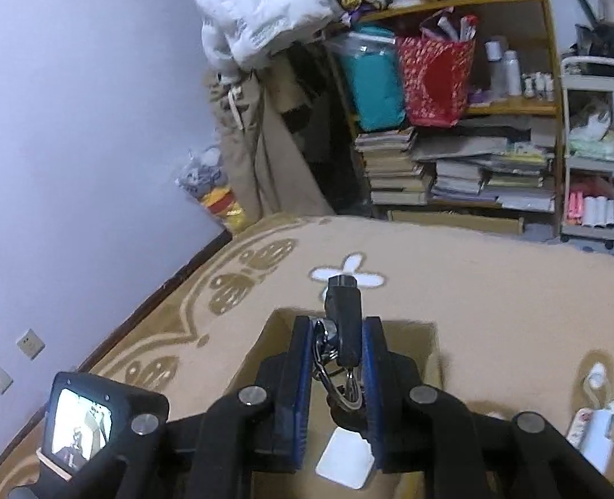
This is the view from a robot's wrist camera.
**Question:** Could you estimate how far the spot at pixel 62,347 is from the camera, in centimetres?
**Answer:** 102.8 centimetres from the camera.

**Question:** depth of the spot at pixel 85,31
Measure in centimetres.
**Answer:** Depth: 87.6 centimetres.

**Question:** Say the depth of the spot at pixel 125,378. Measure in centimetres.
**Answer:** Roughly 45.8 centimetres.

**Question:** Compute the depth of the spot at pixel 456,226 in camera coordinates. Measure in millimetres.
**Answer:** Roughly 1097 millimetres.

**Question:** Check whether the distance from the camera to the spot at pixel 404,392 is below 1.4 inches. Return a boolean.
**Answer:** false

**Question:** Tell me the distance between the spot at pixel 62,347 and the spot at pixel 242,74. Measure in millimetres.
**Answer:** Roughly 1143 millimetres in a straight line.

